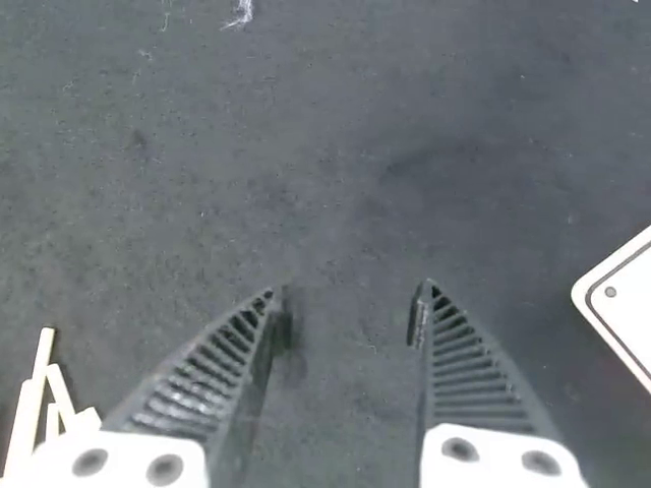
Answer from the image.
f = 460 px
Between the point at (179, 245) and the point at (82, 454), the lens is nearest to the point at (82, 454).
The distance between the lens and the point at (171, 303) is 0.224 meters.
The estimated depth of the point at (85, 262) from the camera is 0.235 meters.
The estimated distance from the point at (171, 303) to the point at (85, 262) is 0.051 meters.
